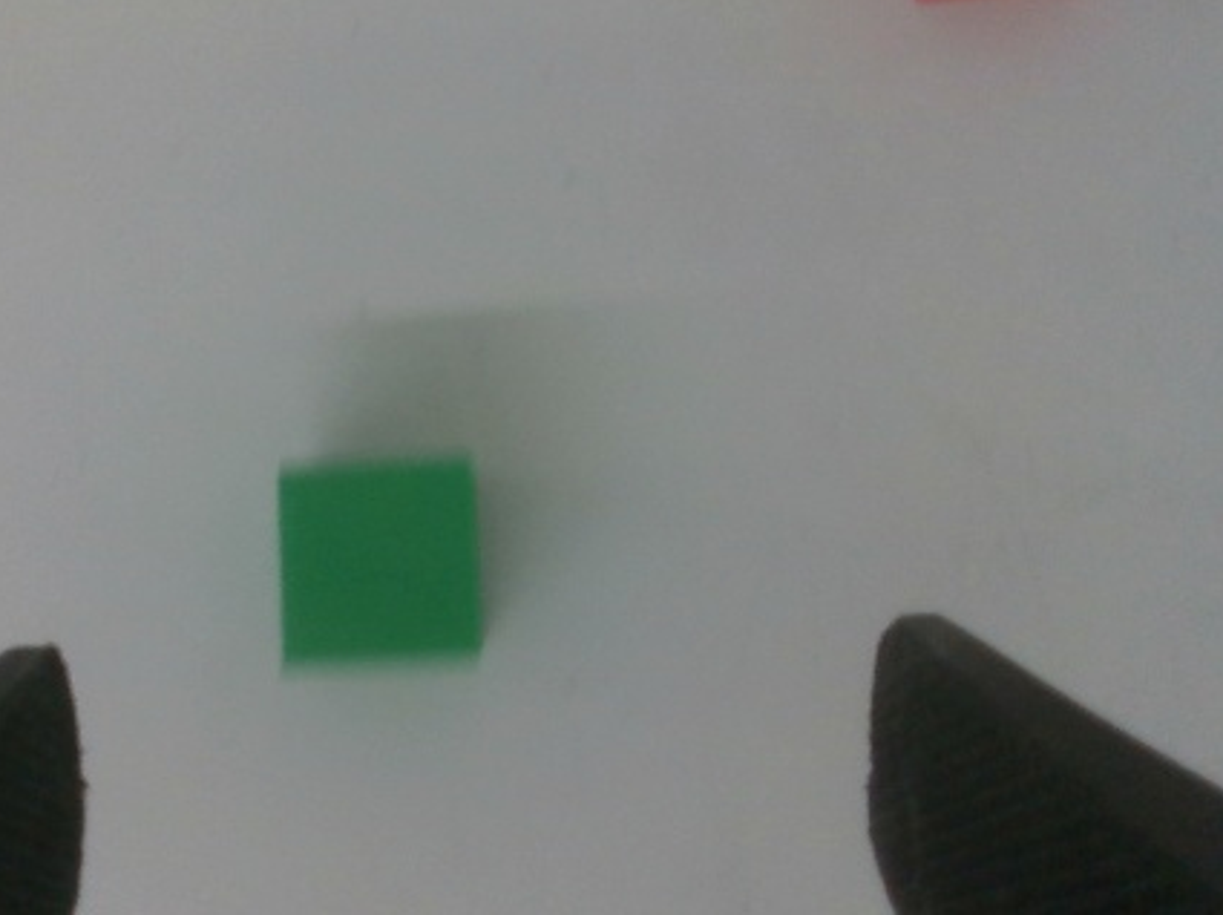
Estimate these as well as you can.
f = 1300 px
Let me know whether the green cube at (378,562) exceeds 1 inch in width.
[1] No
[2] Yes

[2] Yes

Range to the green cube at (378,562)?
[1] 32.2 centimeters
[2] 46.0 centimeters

[1] 32.2 centimeters

